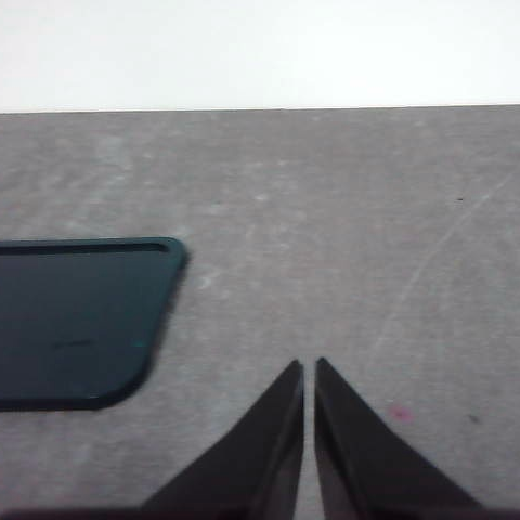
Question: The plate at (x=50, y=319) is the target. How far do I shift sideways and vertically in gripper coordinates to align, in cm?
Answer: You'd move 16.5 centimeters left and 7.8 centimeters down.

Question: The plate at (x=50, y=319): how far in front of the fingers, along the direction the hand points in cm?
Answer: Roughly 17.6 centimeters.

